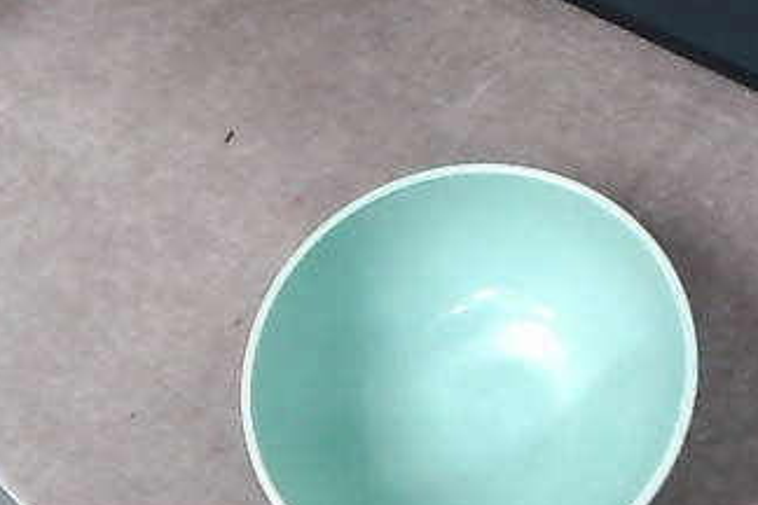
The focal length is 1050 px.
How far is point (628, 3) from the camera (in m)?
0.351
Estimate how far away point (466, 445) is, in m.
0.323
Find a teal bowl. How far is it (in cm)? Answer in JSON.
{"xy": [471, 356], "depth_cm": 33.1}
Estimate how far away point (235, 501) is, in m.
0.346
